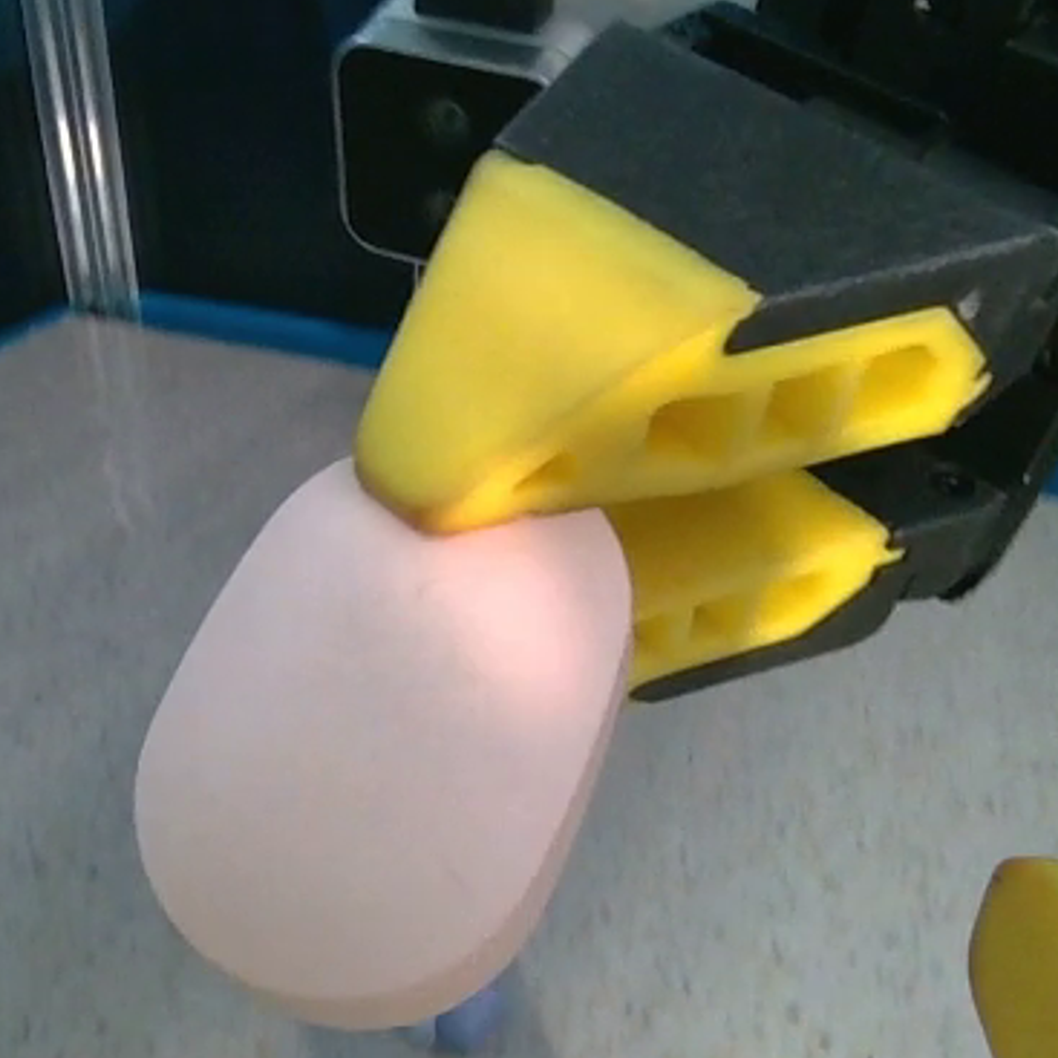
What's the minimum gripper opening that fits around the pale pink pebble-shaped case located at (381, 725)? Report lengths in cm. 4.0 cm.
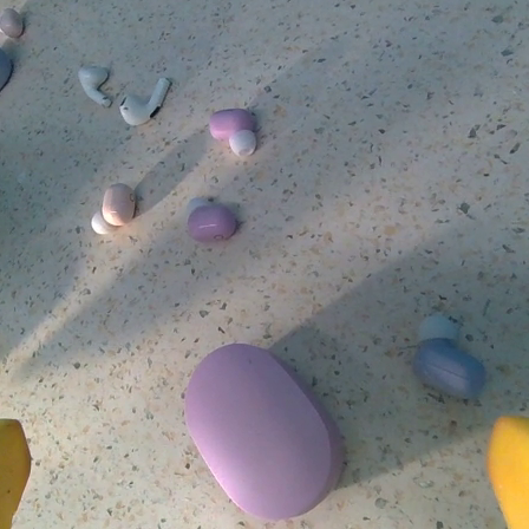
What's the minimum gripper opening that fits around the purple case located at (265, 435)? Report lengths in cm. 4.1 cm.
